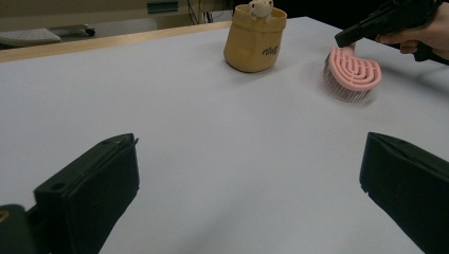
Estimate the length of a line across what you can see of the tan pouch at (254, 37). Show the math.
Physical size ≈ 7.2 cm
Edge pixels: (246, 71), (259, 18)
Apparent size = √((259 − 246)² + (71 − 18)²) = 55 px
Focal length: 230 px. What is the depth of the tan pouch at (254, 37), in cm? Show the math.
Depth = focal length × physical size / apparent size = 230 × 7.2 / 55 = 30.1 cm
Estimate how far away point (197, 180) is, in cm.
18.2
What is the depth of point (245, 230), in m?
0.156
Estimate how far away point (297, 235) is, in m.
0.157
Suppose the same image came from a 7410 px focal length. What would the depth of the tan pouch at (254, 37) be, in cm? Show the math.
Depth = focal length × physical size / apparent size = 7410 × 7.2 / 55 = 970.0 cm
